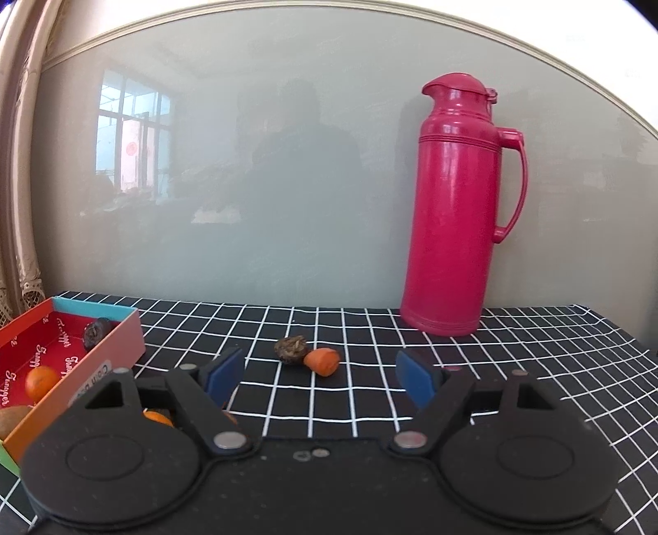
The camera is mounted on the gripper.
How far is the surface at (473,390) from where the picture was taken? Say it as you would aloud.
three inches
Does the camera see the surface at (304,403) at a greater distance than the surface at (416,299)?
nope
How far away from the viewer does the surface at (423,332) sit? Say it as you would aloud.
seventeen inches
